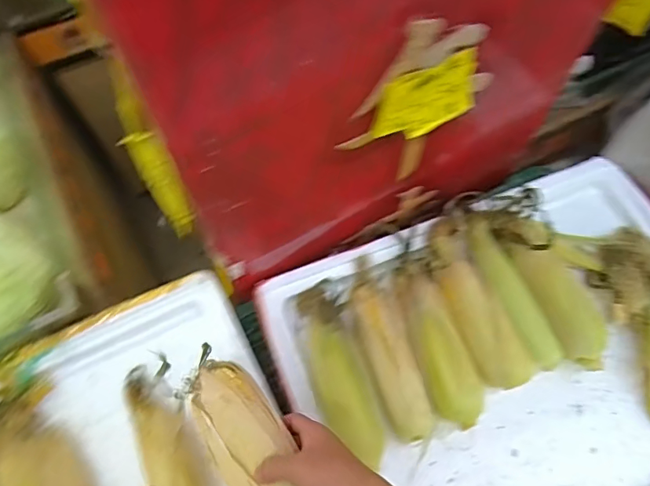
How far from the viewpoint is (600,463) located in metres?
0.583

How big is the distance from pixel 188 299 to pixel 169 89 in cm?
38.2

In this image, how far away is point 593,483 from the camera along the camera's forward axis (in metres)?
0.570

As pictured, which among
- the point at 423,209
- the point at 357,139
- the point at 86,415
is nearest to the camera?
the point at 357,139

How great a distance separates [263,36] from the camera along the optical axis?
32.2 centimetres

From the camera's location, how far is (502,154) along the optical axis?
0.711m

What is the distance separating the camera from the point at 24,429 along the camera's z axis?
550mm

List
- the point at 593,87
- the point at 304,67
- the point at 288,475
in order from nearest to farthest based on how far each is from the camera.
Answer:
the point at 304,67 → the point at 288,475 → the point at 593,87

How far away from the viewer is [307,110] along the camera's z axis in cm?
41.4

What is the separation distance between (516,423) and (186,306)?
45.6 cm

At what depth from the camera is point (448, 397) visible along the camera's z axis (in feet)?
1.889

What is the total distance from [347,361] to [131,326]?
28.4cm

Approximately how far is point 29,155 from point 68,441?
1.396 feet

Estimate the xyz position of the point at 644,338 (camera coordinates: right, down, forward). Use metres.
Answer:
(0.419, 0.125, 0.621)

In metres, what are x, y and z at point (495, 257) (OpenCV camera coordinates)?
(0.235, 0.020, 0.649)

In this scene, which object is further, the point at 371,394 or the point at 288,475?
the point at 371,394

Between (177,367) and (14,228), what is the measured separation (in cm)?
29.2

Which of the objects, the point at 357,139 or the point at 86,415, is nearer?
the point at 357,139

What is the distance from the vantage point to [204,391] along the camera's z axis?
50.0cm

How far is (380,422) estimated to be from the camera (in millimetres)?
570

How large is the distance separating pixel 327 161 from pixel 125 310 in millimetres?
334

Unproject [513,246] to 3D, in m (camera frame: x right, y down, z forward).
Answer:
(0.263, 0.005, 0.660)

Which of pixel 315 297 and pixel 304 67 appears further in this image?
pixel 315 297
